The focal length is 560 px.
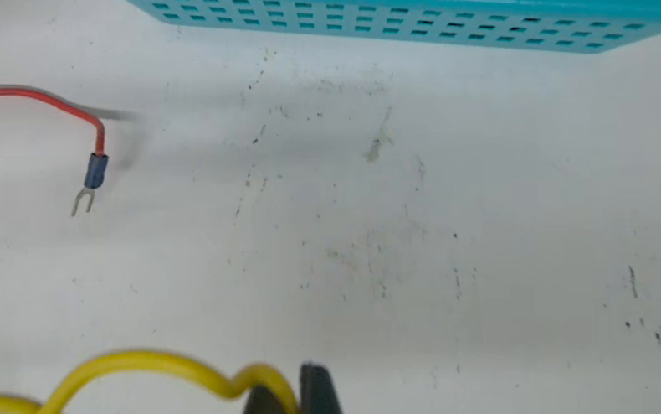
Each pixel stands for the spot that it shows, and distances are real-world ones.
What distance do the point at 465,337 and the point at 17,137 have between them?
0.598 feet

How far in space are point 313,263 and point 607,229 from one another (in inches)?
4.17

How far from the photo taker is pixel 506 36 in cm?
20.3

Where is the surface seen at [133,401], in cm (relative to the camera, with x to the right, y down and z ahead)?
(-6.7, 5.9, 20.3)

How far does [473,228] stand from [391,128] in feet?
0.148

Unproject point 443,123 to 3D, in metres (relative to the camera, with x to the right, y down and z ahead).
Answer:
(0.044, -0.032, 0.221)

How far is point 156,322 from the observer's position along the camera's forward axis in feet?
0.678

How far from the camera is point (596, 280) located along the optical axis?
0.213 meters

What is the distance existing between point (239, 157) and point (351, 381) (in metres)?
0.083

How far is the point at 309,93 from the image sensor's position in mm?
222

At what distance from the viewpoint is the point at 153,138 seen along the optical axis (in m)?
0.217

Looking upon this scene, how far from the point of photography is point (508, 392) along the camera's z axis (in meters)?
0.207

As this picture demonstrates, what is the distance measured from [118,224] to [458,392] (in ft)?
0.430

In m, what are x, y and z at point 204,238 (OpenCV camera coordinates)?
(-0.047, 0.010, 0.212)

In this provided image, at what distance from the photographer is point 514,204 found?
217mm

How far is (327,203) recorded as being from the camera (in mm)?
215

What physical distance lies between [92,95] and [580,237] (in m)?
0.192

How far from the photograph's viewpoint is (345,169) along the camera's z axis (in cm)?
21.7
